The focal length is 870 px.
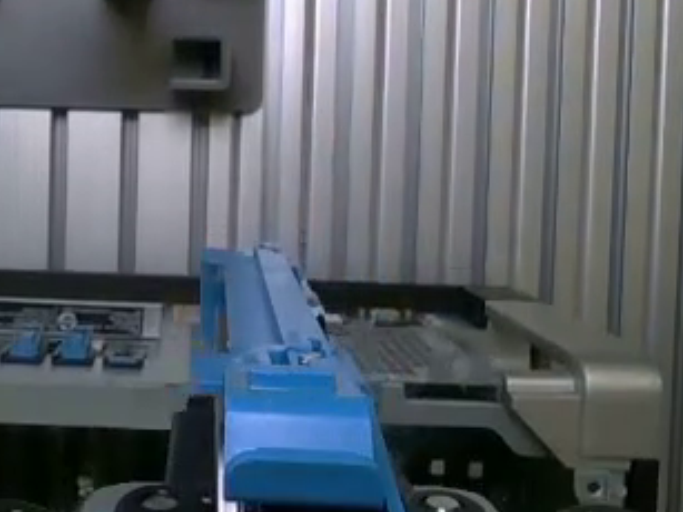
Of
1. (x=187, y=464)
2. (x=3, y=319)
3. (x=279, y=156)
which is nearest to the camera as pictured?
(x=187, y=464)

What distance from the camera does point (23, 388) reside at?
12.19 inches

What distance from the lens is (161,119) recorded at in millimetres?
472

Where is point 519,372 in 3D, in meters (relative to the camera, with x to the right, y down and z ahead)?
(0.068, 0.045, 0.360)

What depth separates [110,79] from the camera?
1.505ft

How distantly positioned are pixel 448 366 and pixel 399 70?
0.613 feet

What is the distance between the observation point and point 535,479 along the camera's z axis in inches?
17.59

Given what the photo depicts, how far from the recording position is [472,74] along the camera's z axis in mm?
500

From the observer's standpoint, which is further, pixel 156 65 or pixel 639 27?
pixel 639 27

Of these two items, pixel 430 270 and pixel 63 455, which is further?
pixel 430 270

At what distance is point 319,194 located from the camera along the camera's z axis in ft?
1.618

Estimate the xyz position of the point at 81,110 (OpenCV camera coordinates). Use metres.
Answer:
(-0.143, -0.080, 0.460)

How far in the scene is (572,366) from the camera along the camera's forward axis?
0.357 metres

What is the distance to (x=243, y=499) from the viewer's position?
0.103 meters

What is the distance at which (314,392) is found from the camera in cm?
11.8

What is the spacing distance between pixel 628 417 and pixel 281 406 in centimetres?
26.8

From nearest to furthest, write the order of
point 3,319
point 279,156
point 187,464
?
point 187,464, point 3,319, point 279,156

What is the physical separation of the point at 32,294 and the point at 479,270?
9.85 inches

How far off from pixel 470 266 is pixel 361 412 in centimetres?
40.8

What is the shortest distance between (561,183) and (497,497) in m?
0.176

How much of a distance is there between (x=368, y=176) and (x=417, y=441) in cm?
14.5

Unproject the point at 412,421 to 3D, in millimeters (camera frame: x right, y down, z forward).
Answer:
(26, 63, 352)

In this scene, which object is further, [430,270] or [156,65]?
[430,270]
